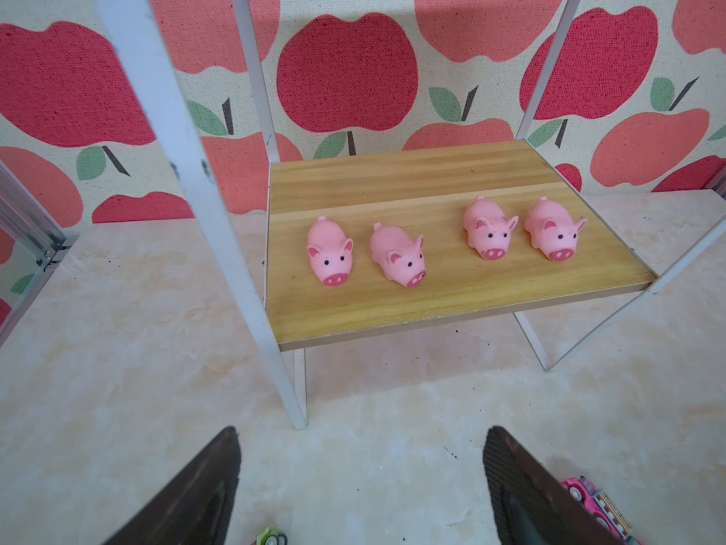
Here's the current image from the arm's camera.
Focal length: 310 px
the pink truck offset left or right: Right by 18 centimeters.
range to the end pig located at (329, 247): 21 centimeters.
L/R of the end pig located at (329, 247) w.r.t. gripper: Left.
